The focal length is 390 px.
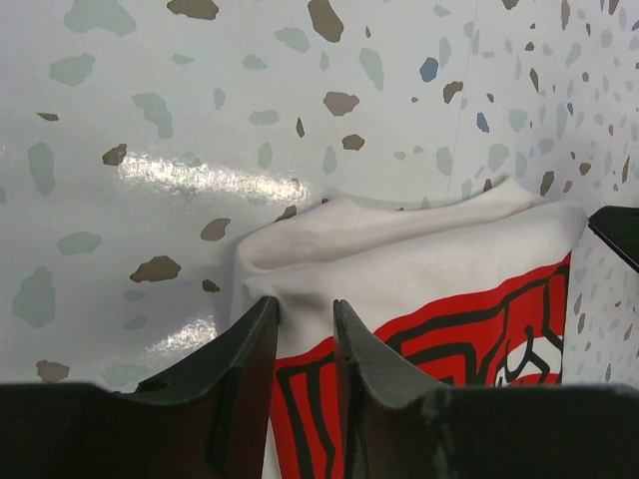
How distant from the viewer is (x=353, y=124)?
0.200m

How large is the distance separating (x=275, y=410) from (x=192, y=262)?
0.245 ft

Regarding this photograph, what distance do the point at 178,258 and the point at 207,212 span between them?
0.023 meters

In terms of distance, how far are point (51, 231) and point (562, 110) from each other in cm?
34.0

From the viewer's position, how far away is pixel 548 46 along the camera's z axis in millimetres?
279

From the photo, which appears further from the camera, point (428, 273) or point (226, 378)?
point (428, 273)

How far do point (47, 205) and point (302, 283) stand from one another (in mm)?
98

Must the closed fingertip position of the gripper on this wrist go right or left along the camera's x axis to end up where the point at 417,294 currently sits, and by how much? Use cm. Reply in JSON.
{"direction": "right", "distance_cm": 5.4}

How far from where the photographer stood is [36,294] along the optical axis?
0.139 m

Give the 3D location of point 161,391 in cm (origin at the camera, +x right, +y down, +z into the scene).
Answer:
(-2.8, 2.5, 6.6)

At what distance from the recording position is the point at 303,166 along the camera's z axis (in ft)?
0.618

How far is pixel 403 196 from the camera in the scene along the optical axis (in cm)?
22.5

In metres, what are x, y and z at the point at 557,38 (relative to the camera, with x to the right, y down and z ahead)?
(0.171, -0.150, 0.283)

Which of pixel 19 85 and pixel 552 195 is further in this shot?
pixel 552 195

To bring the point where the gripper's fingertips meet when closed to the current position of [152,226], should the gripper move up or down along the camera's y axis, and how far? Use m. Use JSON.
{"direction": "up", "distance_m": 0.031}

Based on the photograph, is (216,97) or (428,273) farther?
(428,273)

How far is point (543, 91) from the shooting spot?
0.926 feet

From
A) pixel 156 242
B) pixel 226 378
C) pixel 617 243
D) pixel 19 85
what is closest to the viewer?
pixel 226 378

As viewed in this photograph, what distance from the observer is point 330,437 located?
192mm

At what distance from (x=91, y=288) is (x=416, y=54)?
198mm

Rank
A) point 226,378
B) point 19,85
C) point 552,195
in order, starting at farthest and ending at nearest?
point 552,195 → point 19,85 → point 226,378

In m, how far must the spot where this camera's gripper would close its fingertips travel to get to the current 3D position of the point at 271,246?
0.040

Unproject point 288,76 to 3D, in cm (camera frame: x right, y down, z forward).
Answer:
(-1.7, -7.6, 17.8)

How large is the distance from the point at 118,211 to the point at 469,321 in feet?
0.599

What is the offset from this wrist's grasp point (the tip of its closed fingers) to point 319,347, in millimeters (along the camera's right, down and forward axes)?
(5, 23, 27)

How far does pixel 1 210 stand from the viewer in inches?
5.14

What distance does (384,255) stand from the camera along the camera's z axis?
184 mm
